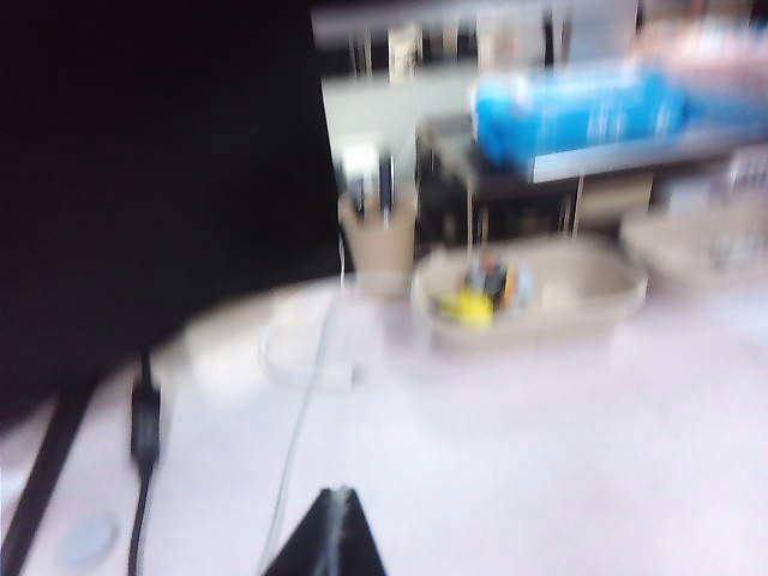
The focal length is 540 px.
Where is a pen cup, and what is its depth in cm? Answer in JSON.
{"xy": [382, 249], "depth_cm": 50.8}
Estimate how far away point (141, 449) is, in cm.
38.2
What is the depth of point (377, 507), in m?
0.342
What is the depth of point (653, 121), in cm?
50.2
